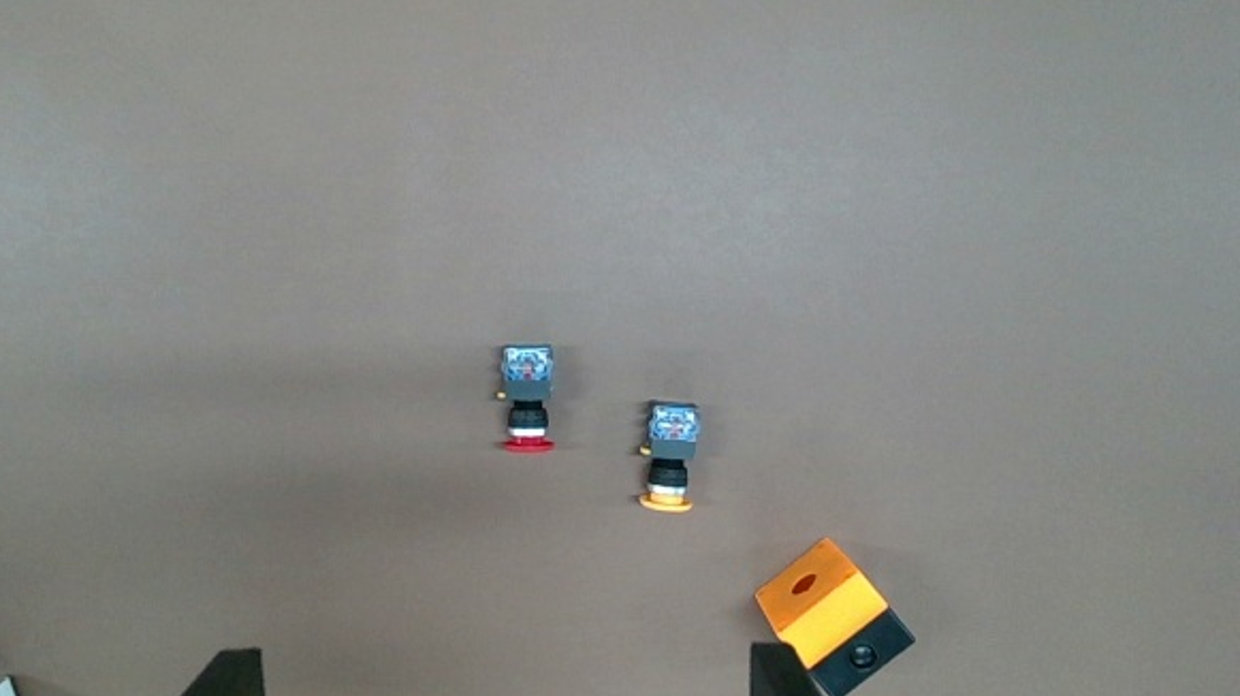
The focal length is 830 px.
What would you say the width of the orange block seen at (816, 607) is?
~2.8 inches.
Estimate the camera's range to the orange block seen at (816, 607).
~21.9 inches.
